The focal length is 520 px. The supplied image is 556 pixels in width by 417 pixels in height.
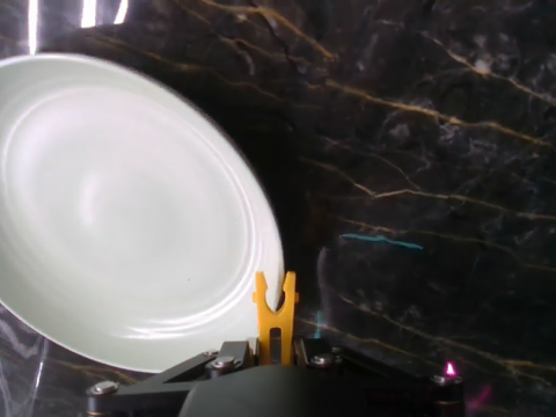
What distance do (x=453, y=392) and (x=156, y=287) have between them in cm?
22.9

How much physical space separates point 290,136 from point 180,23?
73 millimetres

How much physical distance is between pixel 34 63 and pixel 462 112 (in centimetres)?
19.8

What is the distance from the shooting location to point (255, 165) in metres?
0.27

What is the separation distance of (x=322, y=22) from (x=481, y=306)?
17.1 centimetres

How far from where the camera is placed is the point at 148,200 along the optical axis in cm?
29.2

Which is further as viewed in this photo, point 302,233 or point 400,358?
point 400,358

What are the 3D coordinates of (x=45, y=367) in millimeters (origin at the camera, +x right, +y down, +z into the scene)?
(-182, 125, 416)

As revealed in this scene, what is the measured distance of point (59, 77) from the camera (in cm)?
25.7

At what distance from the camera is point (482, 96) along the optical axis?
225mm

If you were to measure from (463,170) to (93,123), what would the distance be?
0.19m

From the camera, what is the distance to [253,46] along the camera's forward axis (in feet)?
0.78

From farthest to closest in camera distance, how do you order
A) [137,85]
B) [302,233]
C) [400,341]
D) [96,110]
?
[400,341], [302,233], [96,110], [137,85]

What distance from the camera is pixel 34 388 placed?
17.17 inches

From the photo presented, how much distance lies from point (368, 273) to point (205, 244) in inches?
3.68

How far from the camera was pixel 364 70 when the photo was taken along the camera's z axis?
232 mm

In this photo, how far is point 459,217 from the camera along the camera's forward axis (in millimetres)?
259

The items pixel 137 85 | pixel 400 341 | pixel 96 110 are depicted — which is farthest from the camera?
pixel 400 341

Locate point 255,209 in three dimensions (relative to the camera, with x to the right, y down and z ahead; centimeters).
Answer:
(-1.2, 0.0, 27.3)

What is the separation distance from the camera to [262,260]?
11.30 inches

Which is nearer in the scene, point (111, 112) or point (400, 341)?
point (111, 112)

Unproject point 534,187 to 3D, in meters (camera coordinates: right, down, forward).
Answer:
(0.118, -0.010, 0.241)
